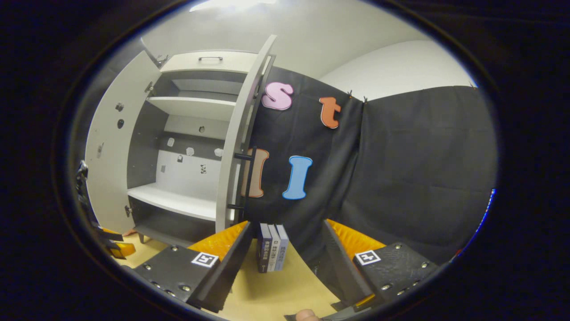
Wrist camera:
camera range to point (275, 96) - 31 inches
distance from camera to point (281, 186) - 34 inches
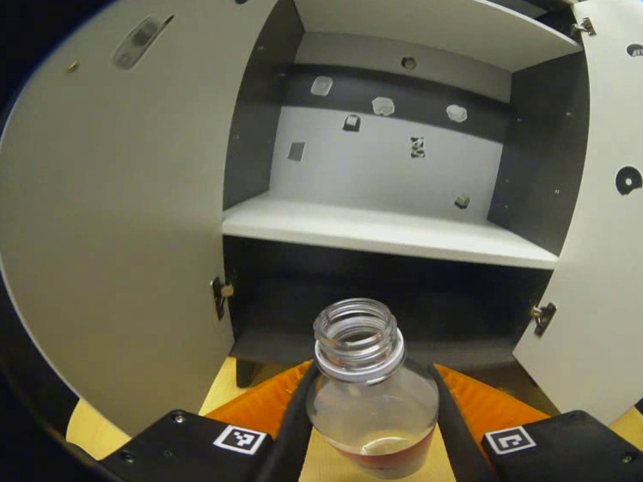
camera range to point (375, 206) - 22 inches
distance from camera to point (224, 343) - 12 inches
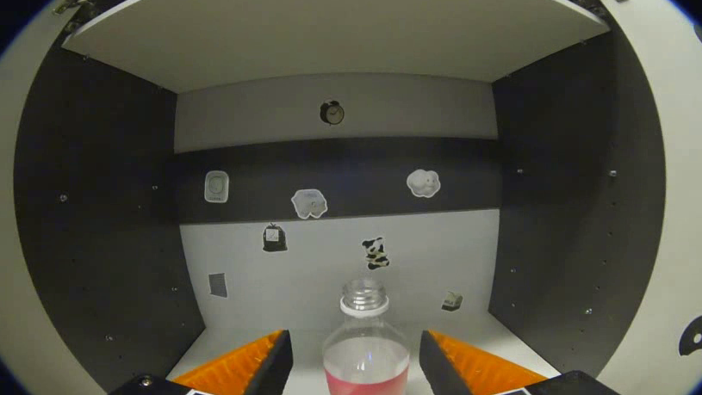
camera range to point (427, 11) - 7 inches
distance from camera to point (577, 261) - 8 inches
